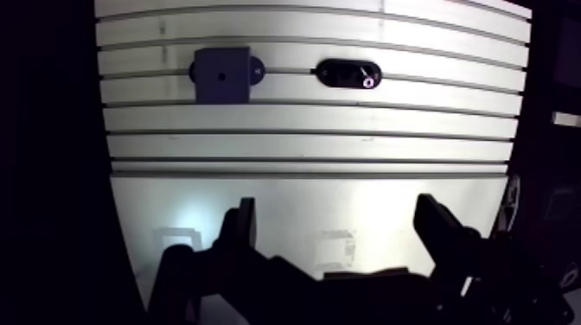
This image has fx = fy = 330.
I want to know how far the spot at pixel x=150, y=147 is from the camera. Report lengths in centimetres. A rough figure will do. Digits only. 55
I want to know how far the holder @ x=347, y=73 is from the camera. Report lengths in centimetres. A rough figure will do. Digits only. 49
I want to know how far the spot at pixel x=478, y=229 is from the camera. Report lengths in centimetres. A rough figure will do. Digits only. 62
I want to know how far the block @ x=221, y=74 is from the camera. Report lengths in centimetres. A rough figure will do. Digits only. 44
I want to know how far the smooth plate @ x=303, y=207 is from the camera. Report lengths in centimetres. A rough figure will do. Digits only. 59
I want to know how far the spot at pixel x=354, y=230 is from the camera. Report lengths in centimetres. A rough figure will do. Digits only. 61
